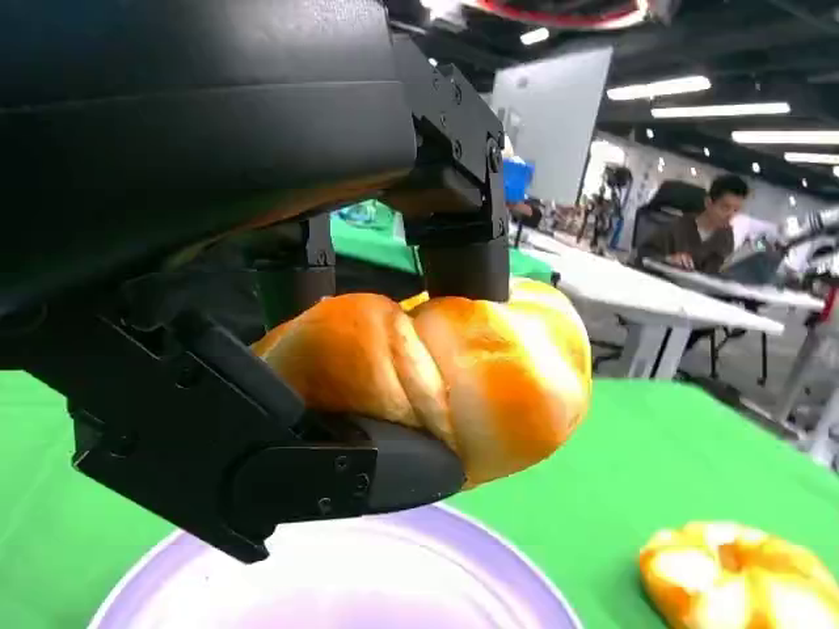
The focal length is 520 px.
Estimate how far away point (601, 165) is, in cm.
465.6
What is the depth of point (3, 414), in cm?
32.7
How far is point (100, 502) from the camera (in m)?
0.27
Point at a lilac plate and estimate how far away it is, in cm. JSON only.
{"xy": [421, 569], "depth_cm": 26.5}
